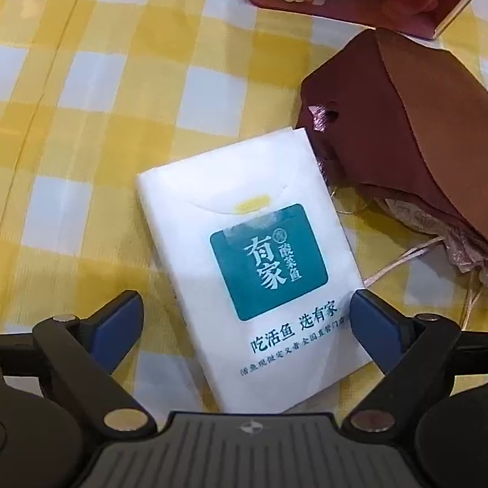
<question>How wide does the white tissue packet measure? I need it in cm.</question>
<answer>approximately 6.3 centimetres</answer>
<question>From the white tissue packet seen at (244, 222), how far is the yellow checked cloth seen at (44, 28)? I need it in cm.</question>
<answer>approximately 13.8 centimetres</answer>
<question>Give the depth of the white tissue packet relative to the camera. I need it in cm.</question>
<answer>approximately 14.2 centimetres</answer>
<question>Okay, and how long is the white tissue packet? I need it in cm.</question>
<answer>approximately 9.3 centimetres</answer>
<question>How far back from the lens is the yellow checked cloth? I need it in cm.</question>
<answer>approximately 17.6 centimetres</answer>
